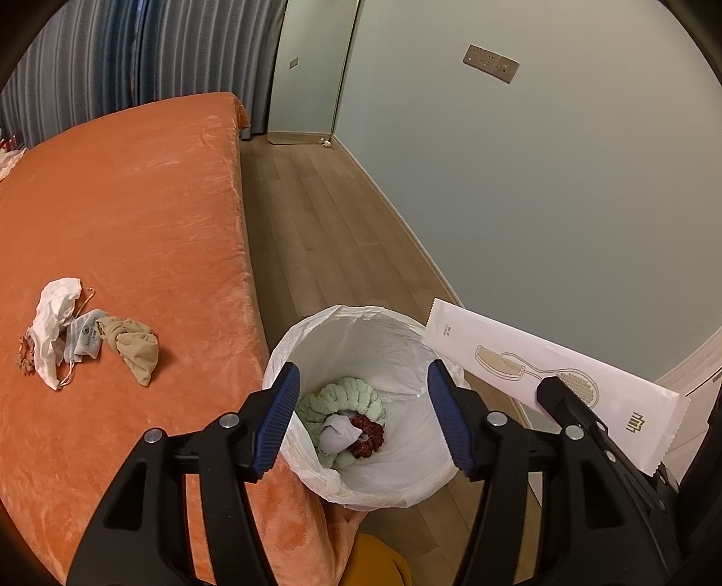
Query: How far off is the grey sock at pixel column 339, row 433 from whoever took this picture?
A: 652 millimetres
B: 395 millimetres
Result: B
Query: What's the distance to the lined bin at pixel column 316, row 343 from the camera position?
A: 34 millimetres
B: 73 millimetres
C: 344 millimetres
D: 158 millimetres
Result: C
Query: Camera-wise, the orange bed at pixel column 136, row 189 or the surface at column 144, row 404, which is closer?
A: the orange bed at pixel column 136, row 189
B: the surface at column 144, row 404
Result: B
